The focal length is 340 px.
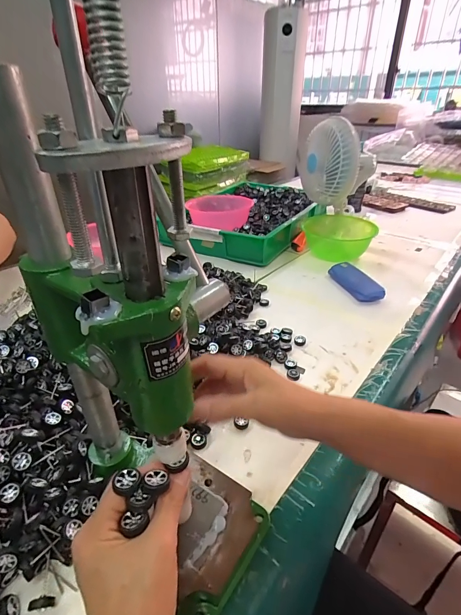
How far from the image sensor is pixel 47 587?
0.969ft

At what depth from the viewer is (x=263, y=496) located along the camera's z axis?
0.37 metres

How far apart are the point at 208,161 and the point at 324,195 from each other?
1.45m

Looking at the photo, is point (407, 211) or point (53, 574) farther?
point (407, 211)

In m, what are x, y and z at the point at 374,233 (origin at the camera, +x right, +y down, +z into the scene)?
(0.356, -0.184, 0.832)

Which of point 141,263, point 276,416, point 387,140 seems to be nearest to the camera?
point 141,263

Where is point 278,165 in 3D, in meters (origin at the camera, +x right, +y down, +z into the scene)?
(0.368, -1.096, 2.602)

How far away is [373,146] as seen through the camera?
7.202 feet

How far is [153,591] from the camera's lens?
205 millimetres

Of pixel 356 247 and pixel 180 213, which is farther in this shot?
pixel 356 247

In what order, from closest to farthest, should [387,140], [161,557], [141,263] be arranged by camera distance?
[141,263] → [161,557] → [387,140]

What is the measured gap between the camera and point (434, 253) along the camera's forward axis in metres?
0.93

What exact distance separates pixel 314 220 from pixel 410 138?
70.11 inches

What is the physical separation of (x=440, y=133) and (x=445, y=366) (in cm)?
164.9

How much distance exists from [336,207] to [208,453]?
0.79 m

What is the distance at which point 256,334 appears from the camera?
0.59 meters

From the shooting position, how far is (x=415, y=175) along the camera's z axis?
174.5cm

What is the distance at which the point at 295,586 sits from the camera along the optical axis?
0.32 metres

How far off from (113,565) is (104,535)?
18 mm

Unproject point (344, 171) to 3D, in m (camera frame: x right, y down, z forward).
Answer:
(0.279, -0.334, 0.825)

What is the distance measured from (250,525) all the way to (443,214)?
1.30 m

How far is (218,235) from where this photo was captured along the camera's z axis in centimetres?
84.6

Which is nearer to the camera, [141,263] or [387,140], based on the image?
[141,263]
